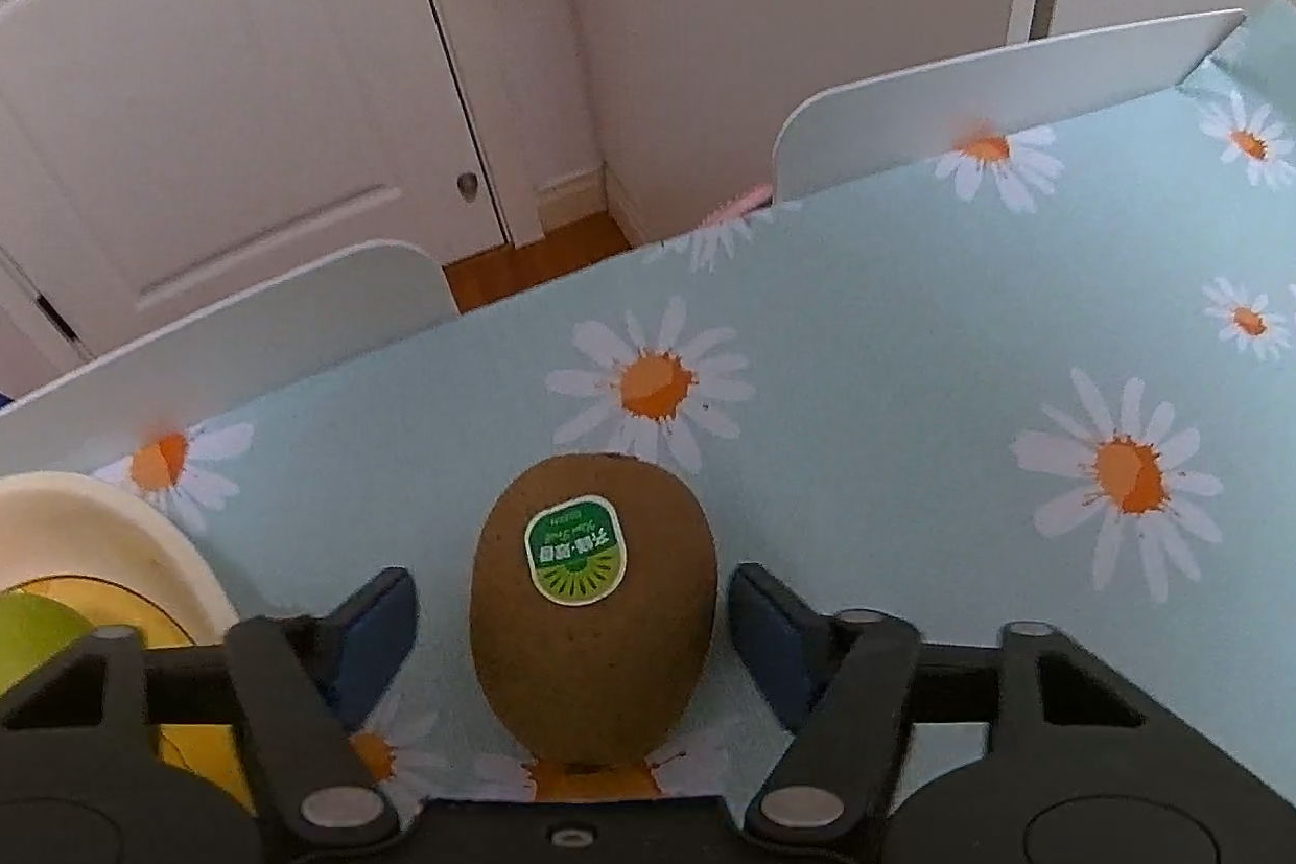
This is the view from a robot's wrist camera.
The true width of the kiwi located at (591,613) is 2 in.
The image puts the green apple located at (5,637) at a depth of 5 in.
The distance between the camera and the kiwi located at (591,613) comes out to 5 in.
